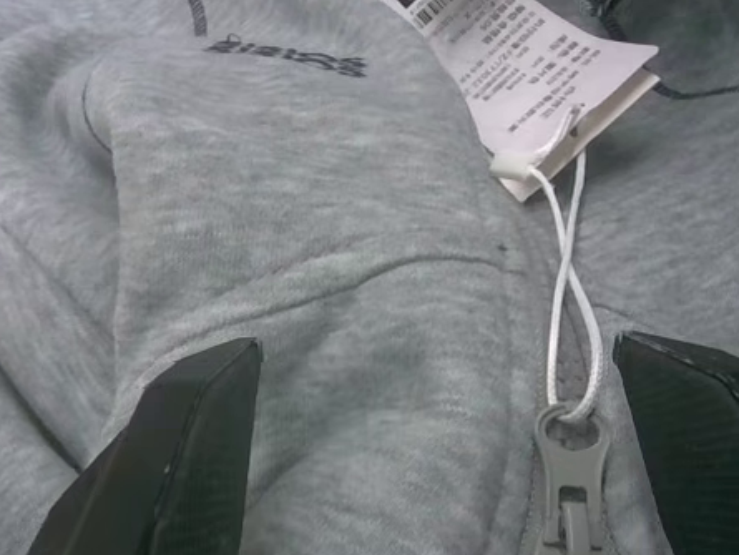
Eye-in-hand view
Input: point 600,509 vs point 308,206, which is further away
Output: Point 308,206, by depth.
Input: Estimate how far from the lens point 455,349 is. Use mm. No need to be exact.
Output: Approximately 104mm.
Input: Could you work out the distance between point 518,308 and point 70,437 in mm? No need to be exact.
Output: Around 79mm, point to point.
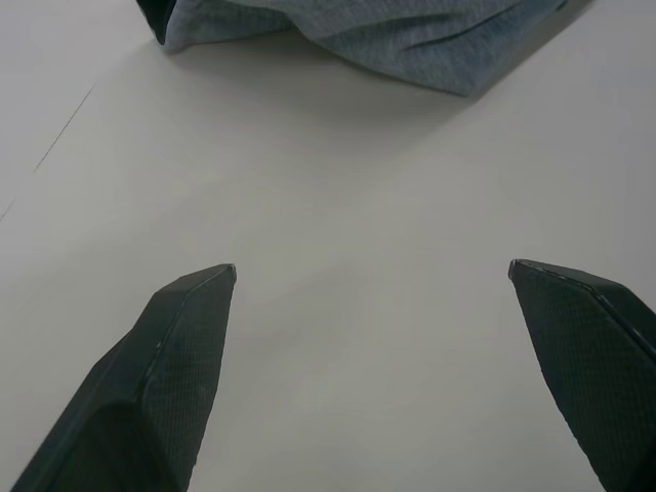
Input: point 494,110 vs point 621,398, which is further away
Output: Point 494,110, by depth.
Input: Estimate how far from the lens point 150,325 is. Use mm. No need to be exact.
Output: Approximately 66mm.
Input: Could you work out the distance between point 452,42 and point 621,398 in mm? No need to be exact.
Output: Around 200mm, point to point.
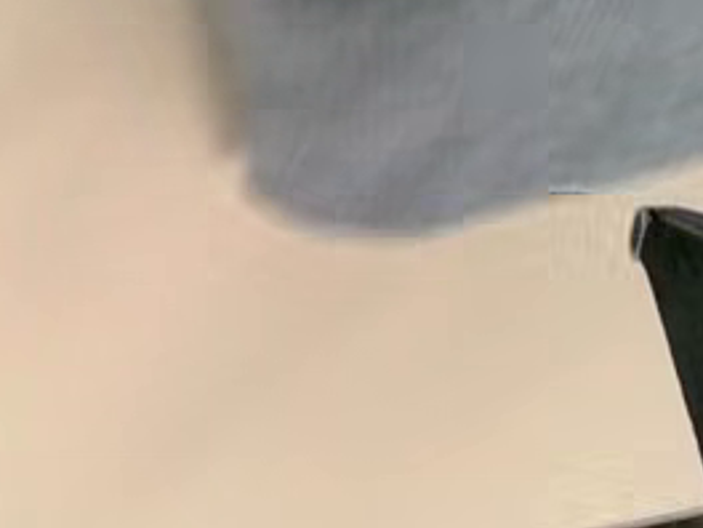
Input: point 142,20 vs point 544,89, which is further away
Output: Point 544,89, by depth.
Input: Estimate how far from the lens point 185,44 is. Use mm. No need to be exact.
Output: Approximately 152mm.
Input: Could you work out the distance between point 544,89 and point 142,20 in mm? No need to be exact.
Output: Around 71mm, point to point.
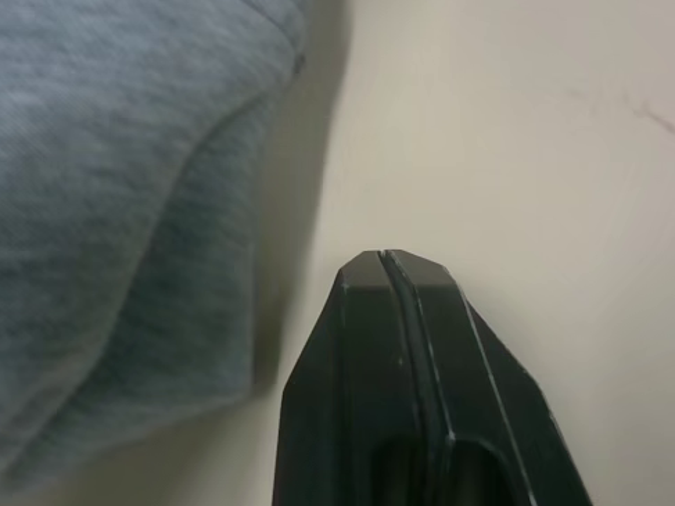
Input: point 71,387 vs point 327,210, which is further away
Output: Point 327,210, by depth.
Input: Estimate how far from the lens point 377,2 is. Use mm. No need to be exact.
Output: Approximately 127mm.
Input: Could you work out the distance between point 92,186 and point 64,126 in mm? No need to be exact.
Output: Around 8mm, point to point.
